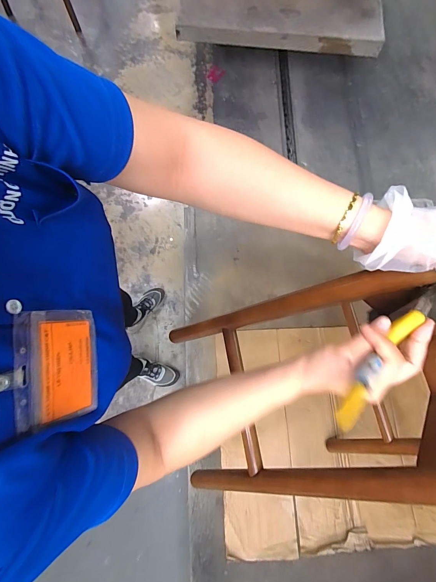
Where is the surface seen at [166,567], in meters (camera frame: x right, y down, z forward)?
(-0.194, 1.055, 1.093)

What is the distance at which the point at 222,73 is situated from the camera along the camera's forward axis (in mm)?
2020

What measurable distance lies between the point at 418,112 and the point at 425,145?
0.226 m

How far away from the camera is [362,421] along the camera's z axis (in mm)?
897

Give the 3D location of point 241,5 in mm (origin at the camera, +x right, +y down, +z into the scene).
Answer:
(123, -1418, 1507)

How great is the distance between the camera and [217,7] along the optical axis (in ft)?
4.843

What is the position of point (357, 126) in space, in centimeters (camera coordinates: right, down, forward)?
(94.2, -109.5, 197.4)

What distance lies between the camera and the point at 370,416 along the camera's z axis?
89.4 cm

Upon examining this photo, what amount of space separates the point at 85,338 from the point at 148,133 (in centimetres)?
20.9

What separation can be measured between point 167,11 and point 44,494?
278.7 cm

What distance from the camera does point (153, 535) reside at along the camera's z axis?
1.159 m

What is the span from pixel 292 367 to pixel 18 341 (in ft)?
0.935

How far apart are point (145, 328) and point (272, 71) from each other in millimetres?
1817

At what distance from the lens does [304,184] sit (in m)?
0.327

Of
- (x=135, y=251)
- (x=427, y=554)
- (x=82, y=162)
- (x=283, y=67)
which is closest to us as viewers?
(x=82, y=162)

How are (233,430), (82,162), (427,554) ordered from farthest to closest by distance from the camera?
(427,554)
(233,430)
(82,162)

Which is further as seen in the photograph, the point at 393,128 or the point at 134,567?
the point at 393,128

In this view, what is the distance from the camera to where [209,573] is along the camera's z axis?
32.78 inches

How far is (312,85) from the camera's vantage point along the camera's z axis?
1.920 m

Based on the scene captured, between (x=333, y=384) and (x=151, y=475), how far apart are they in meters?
0.251

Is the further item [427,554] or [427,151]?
[427,151]

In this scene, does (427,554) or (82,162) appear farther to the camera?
(427,554)

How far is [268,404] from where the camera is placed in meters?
0.366
